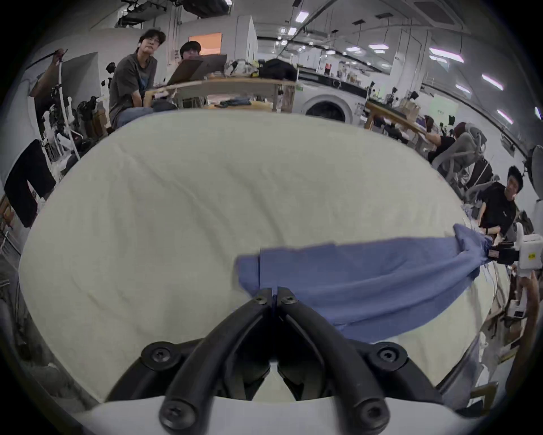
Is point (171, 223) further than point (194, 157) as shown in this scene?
No

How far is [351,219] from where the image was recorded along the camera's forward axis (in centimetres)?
26.1

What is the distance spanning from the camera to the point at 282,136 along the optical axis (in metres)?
0.477

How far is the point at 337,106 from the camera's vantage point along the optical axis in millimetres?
975

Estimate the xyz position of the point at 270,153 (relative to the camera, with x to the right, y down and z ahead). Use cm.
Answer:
(-0.2, -16.1, 38.1)

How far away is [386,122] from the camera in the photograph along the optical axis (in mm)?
3221

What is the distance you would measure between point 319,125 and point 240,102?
3.751 ft

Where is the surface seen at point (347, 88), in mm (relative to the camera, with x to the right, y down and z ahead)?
(556, -953, 849)

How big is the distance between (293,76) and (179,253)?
1.235m

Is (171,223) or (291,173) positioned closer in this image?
(171,223)

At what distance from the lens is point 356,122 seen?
41.92 inches

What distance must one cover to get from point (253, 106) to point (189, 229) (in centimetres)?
158.3

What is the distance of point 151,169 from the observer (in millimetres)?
289

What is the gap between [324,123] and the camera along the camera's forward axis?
0.713 m

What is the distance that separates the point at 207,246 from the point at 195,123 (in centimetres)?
56.5

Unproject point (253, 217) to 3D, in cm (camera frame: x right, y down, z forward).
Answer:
(-2.7, -0.1, 24.1)

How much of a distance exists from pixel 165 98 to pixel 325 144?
1.274 m

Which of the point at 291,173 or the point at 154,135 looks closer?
the point at 291,173

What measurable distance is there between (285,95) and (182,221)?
121.6cm

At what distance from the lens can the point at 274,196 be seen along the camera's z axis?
0.273 m

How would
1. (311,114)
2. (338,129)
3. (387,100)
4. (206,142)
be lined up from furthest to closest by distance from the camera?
1. (387,100)
2. (311,114)
3. (338,129)
4. (206,142)

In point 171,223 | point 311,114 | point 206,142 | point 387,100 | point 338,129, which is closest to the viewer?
point 171,223

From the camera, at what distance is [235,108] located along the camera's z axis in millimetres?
1274
